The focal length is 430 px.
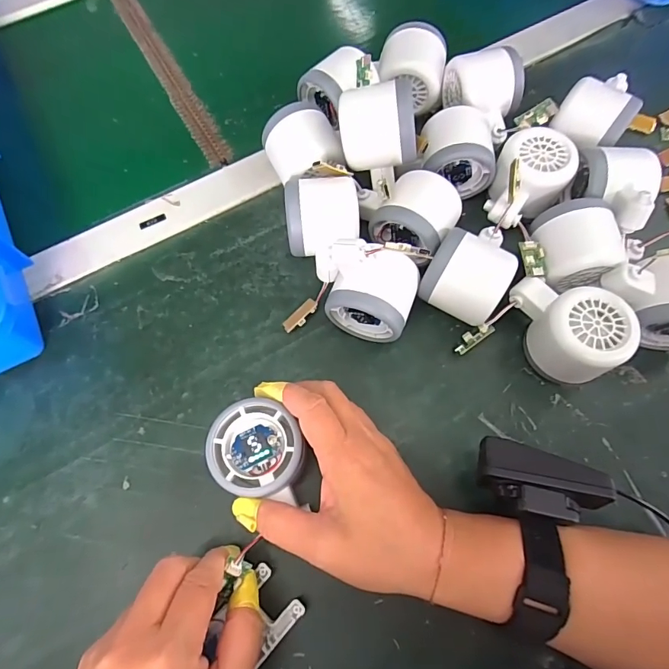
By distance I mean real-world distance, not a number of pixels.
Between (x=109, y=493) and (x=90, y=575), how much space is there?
0.05m

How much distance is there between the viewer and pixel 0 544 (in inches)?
11.35

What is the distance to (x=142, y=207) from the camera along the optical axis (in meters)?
0.38

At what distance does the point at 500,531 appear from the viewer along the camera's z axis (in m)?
0.24

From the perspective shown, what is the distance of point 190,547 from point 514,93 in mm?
442

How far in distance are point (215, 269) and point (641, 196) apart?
327 mm

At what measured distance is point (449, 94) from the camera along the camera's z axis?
0.39m

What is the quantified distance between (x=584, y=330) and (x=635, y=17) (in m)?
0.40

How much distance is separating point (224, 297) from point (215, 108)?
0.21 meters

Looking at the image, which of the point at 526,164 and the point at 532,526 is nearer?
the point at 532,526

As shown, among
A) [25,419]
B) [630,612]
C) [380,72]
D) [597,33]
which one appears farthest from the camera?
[597,33]

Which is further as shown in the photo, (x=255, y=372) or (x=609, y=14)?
(x=609, y=14)

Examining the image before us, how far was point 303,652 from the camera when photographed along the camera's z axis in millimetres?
266

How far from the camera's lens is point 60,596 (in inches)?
10.90

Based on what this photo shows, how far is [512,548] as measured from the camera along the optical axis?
0.756ft

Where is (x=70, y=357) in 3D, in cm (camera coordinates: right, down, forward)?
(-20.5, 1.8, 33.3)

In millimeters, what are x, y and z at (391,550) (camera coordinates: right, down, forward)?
(30, 115, 228)

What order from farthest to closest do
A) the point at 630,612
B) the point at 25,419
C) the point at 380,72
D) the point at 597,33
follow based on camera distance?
1. the point at 597,33
2. the point at 380,72
3. the point at 25,419
4. the point at 630,612

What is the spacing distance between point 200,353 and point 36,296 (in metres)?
0.14

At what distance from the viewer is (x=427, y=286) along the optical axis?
0.31 meters

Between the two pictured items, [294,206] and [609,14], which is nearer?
[294,206]

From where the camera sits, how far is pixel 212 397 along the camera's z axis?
324 millimetres

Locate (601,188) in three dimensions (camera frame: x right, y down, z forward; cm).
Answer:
(20.2, -11.0, 32.4)
